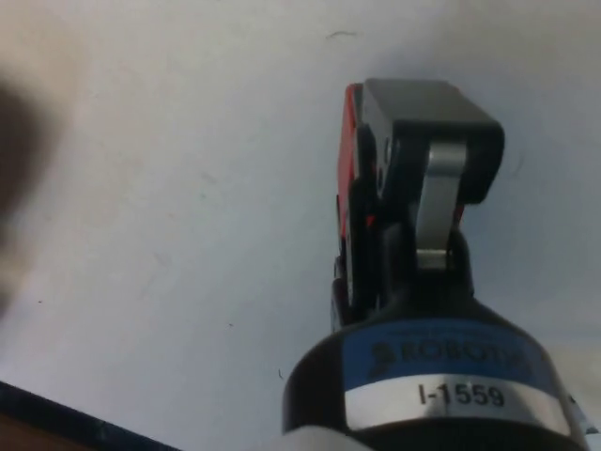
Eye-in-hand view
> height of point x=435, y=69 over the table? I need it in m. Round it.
0.00 m
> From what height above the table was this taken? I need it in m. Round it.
0.28 m
